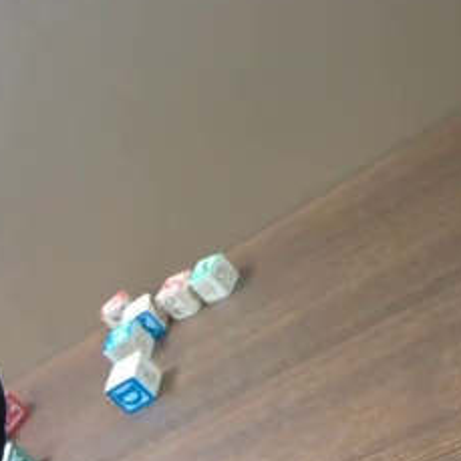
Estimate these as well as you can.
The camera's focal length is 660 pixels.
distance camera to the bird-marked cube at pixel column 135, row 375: 20 in.
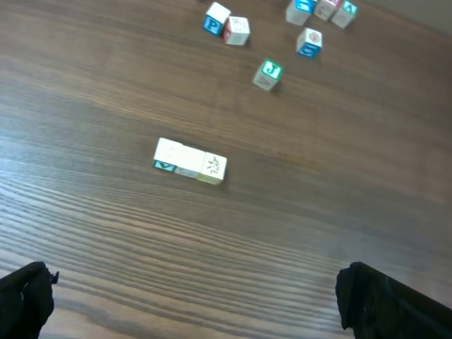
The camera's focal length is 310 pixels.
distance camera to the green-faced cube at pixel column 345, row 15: 22 in.
